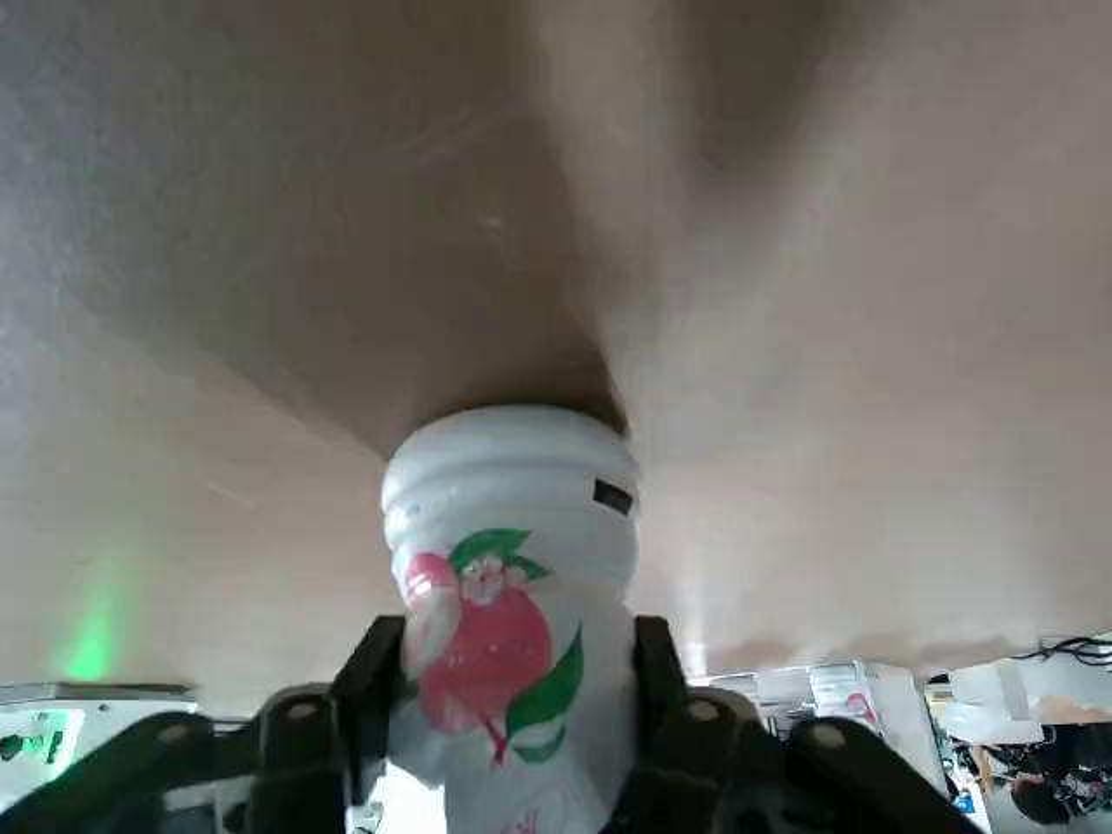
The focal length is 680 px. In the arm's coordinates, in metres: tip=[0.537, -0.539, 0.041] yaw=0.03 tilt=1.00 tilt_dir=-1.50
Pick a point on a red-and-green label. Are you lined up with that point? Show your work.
Red-and-green label: at (503, 635)
Going straight down, the gripper lands at: (516, 458)
Gap right in the picture ≈ -0.002 m
Gap up in the picture ≈ 0.036 m (as if seen from straight overhead; perspective puts the point's pixel below the landing spot)
Picture right, in the arm's axes = (cos(yaw), sin(yaw)) = (cos(0.03), sin(0.03)) = (1.000, 0.030)
Picture up, in the arm's axes = (-sin(yaw), cos(yaw)) = (-0.030, 1.000)
Move = gap right · picture right + gap up · picture up = -0.002 · (1.000, 0.030) + 0.036 · (-0.030, 1.000) = (-0.003, 0.036) m
Goal = tip + move = (0.537, -0.539) + (-0.003, 0.036) = (0.534, -0.503) m
Distance to move = √((-0.003)² + 0.036²) = 0.036 m
Lined up (within 0.02 m)? 0.036 ≥ 0.02, so no
